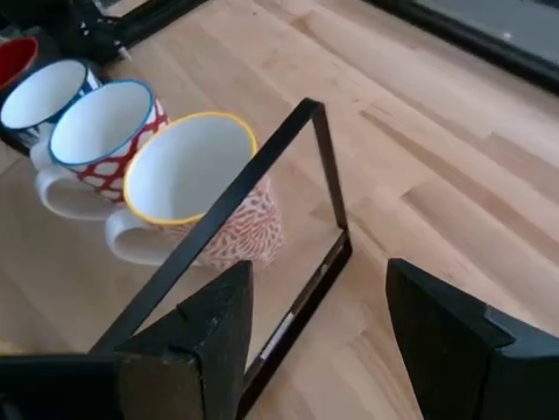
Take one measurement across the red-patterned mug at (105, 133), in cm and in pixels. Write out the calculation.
Real span ≈ 11.7 cm
Opposite edges: (59, 215), (136, 80)
Span in pixels = √((136 - 59)² + (215 - 80)²) = 155 px
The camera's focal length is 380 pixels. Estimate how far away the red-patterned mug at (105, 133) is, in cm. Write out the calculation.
Depth = focal length · real span / span in pixels = 380 · 11.7 / 155 = 28.7 cm
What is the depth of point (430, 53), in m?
0.442
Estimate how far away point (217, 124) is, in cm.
24.2
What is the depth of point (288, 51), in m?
0.515
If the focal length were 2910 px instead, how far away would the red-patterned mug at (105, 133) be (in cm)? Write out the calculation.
Depth = focal length · real span / span in pixels = 2910 · 11.7 / 155 = 219.7 cm
